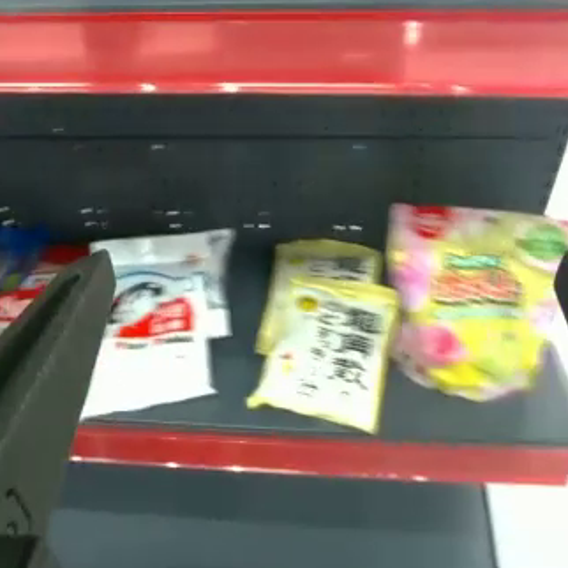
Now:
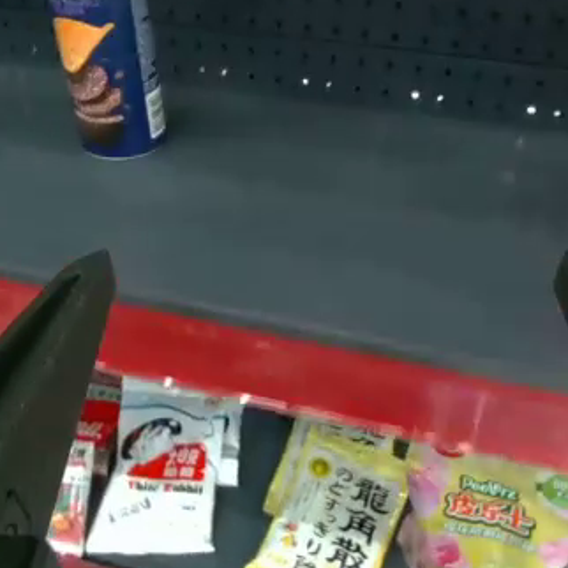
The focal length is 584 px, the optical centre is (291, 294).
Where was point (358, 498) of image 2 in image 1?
[349, 324]
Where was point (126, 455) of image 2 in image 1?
[110, 321]
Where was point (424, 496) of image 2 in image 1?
[411, 288]
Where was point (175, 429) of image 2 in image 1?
[156, 290]
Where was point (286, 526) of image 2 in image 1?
[282, 357]
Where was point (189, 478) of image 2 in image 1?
[177, 330]
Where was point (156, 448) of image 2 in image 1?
[139, 310]
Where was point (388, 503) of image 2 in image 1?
[379, 324]
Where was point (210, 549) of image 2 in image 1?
[211, 391]
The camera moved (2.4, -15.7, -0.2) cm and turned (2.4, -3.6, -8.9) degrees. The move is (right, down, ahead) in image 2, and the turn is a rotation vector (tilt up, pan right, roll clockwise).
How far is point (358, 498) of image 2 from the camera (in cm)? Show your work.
Match in image 1: (349, 324)
Lens distortion: small
Corrected for the turn = (349, 324) rotated by (-2.4, 3.6, 8.9) degrees = (379, 360)
Shift in y = 360 − 498 = -138 px
Pixels from centre = 360 − 294 = 66 px
Depth = (focal length × move down − pixels from centre × move ahead) / shift = (584 × (-15.7) − 66 × (-0.2)) / (-138) = (-9168.8 − (-13.2)) / (-138) = -9155.6 / (-138) = 66.3 cm
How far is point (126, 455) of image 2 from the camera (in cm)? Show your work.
Match in image 1: (110, 321)
Lens distortion: small
Corrected for the turn = (110, 321) rotated by (-2.4, 3.6, 8.9) degrees = (145, 320)
Shift in y = 320 − 455 = -135 px
Pixels from centre = 320 − 294 = 26 px
Depth = (focal length × move down − pixels from centre × move ahead) / shift = (584 × (-15.7) − 26 × (-0.2)) / (-135) = (-9168.8 − (-5.2)) / (-135) = -9163.6 / (-135) = 67.9 cm
